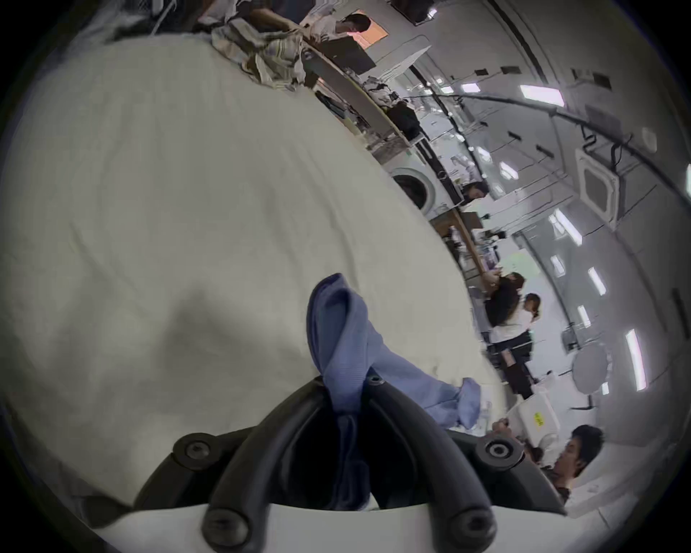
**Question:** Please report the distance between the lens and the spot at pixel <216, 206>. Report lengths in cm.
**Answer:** 17.7 cm.

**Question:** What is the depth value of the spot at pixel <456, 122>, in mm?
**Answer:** 5343 mm.

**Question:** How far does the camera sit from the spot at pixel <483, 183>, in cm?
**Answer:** 182.9 cm.

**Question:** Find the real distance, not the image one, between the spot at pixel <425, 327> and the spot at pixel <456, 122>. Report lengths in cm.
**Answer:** 846.9 cm.

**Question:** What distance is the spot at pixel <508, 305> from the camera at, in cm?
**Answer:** 145.4 cm.

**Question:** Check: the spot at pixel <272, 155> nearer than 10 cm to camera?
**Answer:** No.

